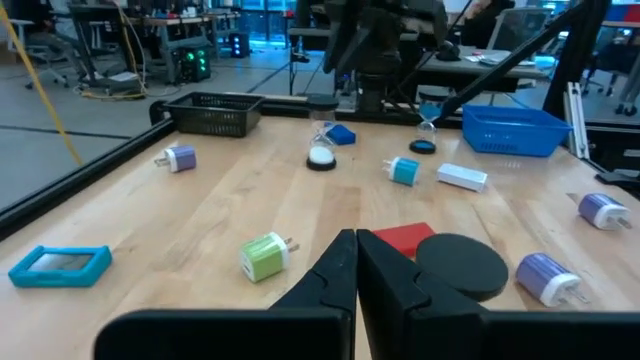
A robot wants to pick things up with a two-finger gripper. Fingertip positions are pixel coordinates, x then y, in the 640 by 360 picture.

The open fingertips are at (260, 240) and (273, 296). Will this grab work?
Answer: Yes

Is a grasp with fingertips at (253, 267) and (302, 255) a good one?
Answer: No

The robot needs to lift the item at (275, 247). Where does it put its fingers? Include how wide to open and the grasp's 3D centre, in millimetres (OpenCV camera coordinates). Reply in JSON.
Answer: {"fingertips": [[228, 273], [294, 253]], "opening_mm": 61, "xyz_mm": [-53, 71, 291]}

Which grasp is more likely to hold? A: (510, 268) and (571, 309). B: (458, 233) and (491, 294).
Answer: A

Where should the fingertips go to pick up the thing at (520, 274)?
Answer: [[519, 255], [564, 326]]

